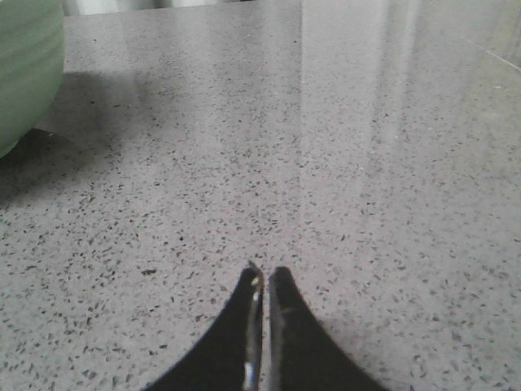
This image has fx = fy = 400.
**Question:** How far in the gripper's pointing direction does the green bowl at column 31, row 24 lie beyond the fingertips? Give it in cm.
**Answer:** 12.4

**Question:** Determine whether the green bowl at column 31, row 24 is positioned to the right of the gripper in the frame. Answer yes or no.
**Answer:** No.

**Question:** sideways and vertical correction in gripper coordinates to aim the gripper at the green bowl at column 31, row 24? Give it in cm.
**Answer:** 11.7 to the left, 7.6 up

